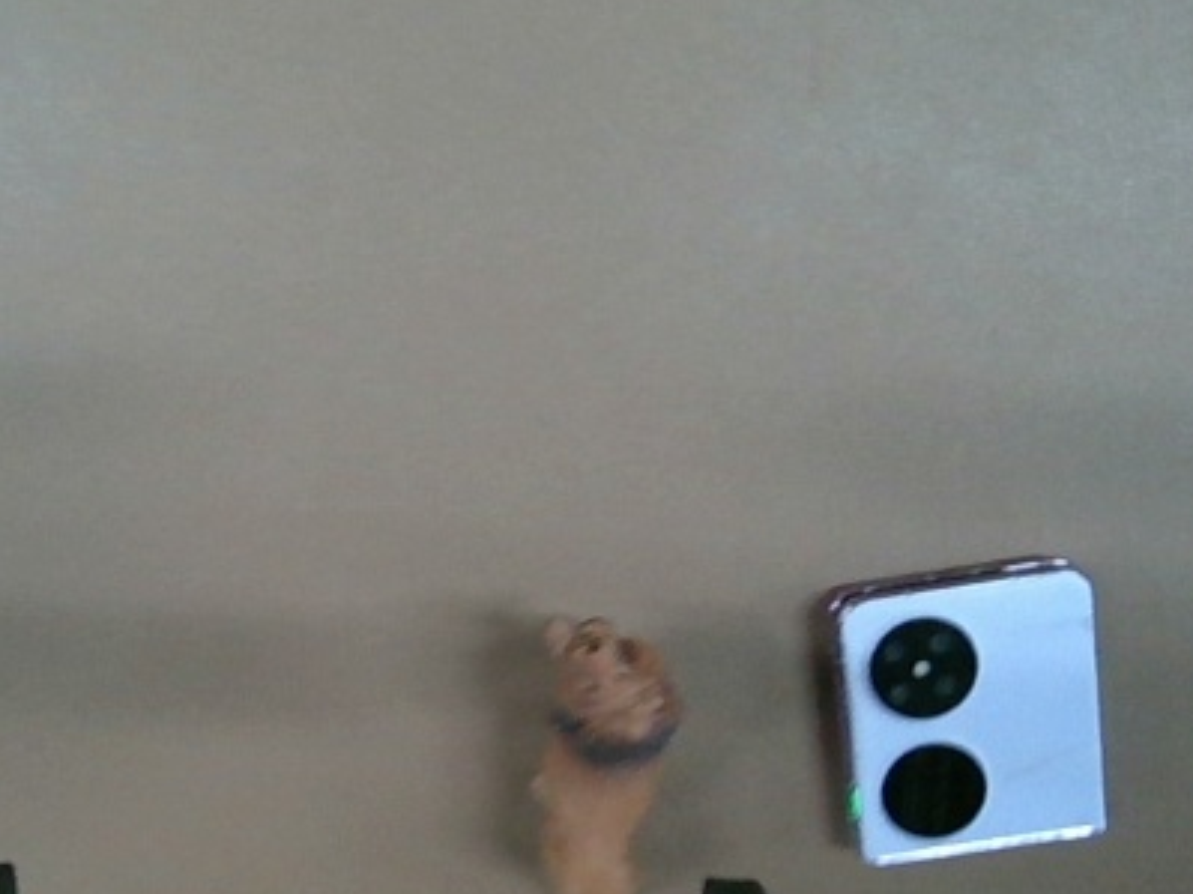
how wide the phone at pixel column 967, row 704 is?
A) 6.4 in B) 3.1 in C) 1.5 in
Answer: B
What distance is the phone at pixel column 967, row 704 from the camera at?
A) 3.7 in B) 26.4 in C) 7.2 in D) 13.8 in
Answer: D
